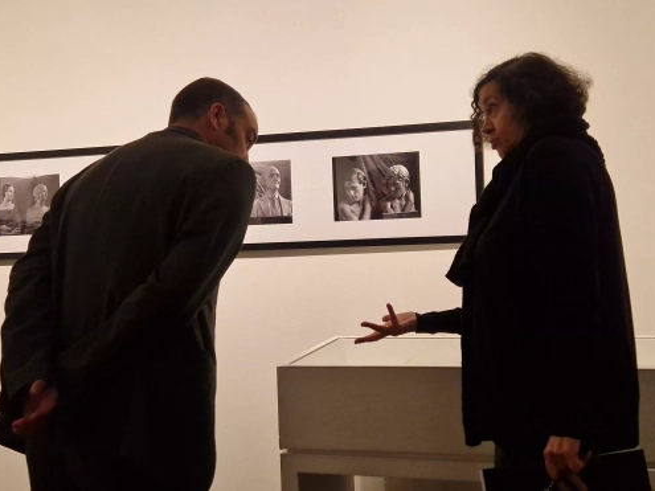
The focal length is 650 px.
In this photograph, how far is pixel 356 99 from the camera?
2312 millimetres

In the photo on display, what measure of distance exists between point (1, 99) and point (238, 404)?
1.56 meters

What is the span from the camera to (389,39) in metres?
2.28

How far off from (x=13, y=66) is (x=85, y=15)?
0.37 meters

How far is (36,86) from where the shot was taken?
2.65 meters

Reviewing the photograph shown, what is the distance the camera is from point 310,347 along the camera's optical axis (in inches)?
93.3

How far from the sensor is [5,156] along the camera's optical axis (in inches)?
104

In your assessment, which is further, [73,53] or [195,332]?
[73,53]

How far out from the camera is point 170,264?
123 cm

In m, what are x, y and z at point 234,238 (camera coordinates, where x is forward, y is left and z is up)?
(1.30, 0.18, 0.01)

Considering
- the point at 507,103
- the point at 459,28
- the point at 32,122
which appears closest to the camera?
the point at 507,103

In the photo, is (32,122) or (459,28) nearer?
(459,28)

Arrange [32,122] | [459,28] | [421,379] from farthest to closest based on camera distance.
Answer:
[32,122] > [459,28] > [421,379]

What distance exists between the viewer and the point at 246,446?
8.00 ft

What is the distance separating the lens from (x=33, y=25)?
2.65 m

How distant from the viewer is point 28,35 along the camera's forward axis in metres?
2.66

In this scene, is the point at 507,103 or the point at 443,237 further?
the point at 443,237

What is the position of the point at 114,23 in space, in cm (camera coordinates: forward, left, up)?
(255, 82, 86)

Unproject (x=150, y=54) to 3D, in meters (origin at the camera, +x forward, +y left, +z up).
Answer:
(2.51, 0.68, 0.73)

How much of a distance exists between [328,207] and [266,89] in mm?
498

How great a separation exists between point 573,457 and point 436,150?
4.43 feet

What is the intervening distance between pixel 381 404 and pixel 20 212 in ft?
5.85

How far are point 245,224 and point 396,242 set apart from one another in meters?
1.02
